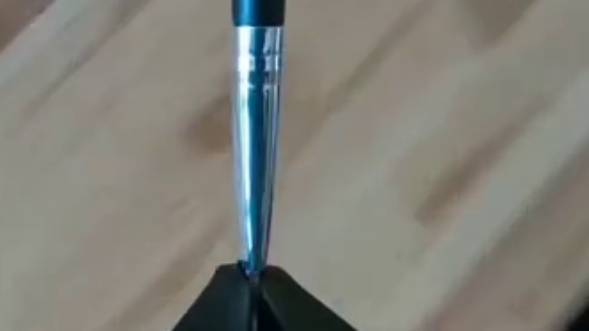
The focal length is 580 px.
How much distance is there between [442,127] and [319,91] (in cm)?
6.5

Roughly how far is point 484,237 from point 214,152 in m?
0.154

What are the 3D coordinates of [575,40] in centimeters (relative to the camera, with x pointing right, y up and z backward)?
(12.2, 5.5, -27.8)

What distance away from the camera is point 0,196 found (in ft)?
0.511

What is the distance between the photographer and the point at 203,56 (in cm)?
17.9

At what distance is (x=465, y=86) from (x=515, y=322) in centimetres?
14.8

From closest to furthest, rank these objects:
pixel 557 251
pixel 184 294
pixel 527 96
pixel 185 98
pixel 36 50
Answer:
pixel 36 50
pixel 185 98
pixel 184 294
pixel 527 96
pixel 557 251

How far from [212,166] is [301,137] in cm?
3.6

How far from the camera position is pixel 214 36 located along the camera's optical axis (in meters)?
0.180

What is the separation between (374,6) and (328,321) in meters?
0.152

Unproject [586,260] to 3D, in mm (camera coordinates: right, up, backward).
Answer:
(159, -53, -344)

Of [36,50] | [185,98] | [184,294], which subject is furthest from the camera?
[184,294]

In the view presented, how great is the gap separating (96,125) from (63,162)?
15 millimetres

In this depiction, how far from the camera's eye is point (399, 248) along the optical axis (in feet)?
0.841

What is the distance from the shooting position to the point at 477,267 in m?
0.292

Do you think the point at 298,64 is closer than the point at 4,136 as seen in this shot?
No

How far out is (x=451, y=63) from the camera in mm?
240

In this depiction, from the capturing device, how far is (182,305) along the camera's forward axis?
202mm

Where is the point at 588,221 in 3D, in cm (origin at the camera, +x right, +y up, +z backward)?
(15.4, -3.1, -33.2)

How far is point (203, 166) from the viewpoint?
191 mm

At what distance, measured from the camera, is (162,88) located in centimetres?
17.5

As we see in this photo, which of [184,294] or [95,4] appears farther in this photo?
[184,294]

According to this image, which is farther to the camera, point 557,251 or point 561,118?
point 557,251
